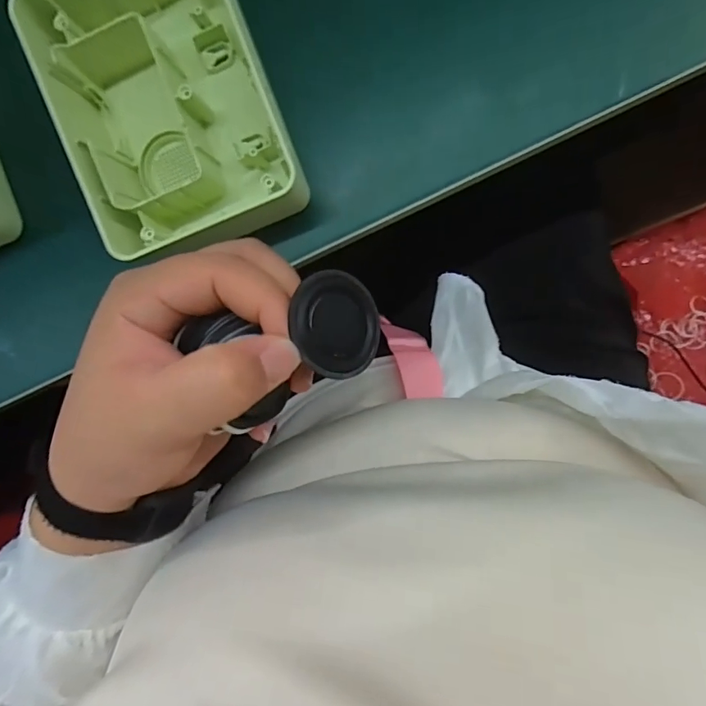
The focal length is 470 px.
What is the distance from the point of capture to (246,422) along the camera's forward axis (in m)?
0.181

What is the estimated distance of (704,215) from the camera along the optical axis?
0.612 meters

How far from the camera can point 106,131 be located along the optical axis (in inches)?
10.82

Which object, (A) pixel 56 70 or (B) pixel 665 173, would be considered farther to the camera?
(B) pixel 665 173

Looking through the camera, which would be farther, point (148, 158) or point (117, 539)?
point (148, 158)

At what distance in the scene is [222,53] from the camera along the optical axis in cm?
26.4

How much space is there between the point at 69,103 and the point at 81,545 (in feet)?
0.732

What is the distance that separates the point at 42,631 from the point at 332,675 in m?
0.150

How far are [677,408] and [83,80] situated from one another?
1.138 ft

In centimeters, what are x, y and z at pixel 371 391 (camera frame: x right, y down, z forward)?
(1.3, 2.8, 33.7)

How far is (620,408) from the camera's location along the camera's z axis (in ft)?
0.763

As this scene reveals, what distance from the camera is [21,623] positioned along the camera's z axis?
22.1 cm

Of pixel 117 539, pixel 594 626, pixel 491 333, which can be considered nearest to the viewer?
pixel 594 626

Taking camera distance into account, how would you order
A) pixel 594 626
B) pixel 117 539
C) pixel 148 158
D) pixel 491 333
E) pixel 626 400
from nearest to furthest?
pixel 594 626 → pixel 117 539 → pixel 626 400 → pixel 148 158 → pixel 491 333

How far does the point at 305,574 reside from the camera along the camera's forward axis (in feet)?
0.635

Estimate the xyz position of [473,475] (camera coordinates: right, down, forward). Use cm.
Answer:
(5.9, 6.0, 23.0)

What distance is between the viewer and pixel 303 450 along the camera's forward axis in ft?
0.937

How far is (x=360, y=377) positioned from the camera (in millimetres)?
348

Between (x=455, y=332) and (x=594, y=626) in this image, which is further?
(x=455, y=332)

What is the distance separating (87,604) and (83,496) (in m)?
0.074

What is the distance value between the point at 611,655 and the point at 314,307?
0.153 m

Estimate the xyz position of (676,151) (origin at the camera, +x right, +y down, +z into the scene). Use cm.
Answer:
(39.2, -24.4, 57.0)

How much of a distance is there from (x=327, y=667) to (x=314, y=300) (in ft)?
0.419
